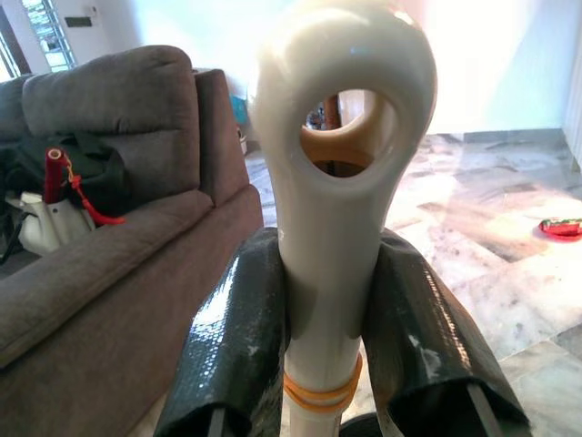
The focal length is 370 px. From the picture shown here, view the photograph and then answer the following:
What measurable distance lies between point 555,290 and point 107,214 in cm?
137.7

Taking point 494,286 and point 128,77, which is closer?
point 128,77

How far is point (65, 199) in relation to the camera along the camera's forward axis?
3.087 ft

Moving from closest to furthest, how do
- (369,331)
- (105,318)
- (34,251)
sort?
(369,331) → (105,318) → (34,251)

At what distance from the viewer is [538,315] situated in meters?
1.125

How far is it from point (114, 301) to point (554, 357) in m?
1.125

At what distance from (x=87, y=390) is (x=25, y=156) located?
0.603 metres

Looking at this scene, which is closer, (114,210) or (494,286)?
(114,210)

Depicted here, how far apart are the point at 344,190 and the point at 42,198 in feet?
3.572

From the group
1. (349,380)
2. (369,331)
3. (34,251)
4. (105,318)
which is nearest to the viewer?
(369,331)

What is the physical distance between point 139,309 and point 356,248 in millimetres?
908

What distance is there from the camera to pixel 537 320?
1107mm

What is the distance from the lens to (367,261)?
71mm

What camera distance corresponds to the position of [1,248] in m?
1.053

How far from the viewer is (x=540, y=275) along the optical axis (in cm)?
128.2

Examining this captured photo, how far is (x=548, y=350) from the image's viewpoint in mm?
1013

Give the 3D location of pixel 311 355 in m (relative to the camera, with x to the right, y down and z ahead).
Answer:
(0.004, 0.035, 0.093)

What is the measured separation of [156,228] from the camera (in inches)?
35.66

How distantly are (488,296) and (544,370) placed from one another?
30.5cm

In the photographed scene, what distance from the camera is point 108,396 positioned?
830 millimetres

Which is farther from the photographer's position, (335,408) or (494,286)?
(494,286)

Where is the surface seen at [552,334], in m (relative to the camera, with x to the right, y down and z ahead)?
(0.735, 0.337, 1.055)

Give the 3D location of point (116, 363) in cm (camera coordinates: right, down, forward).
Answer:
(-40.4, 33.4, 83.9)
